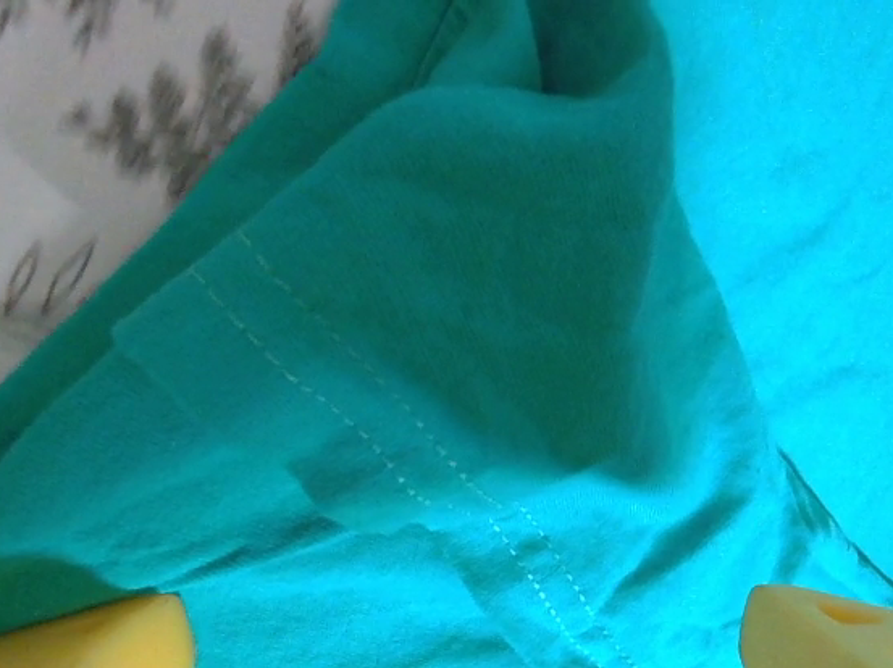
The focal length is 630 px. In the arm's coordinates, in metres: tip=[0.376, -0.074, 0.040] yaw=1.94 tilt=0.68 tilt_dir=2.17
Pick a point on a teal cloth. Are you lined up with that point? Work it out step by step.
Teal cloth: at (409, 407)
Where the gripper would land, going straight down: (393, 563)
Offset right in the image: about -0.003 m
Offset up in the image: about 0.032 m
Image right, in the arm's axes = (cos(yaw), sin(yaw)) = (cos(1.94), sin(1.94)) = (-0.361, 0.933)
Image up, in the arm's axes = (-sin(yaw), cos(yaw)) = (-0.933, -0.361)
Move = offset right * image right + offset up * image up = -0.003 * (-0.361, 0.933) + 0.032 * (-0.933, -0.361) = (-0.029, -0.014) m
Target = tip + move = (0.376, -0.074) + (-0.029, -0.014) = (0.347, -0.088) m
Length of the move = sqrt((-0.029)^2 + (-0.014)^2) = 0.032 m
Lined up (within 0.02 m)? 0.032 >= 0.02, so no
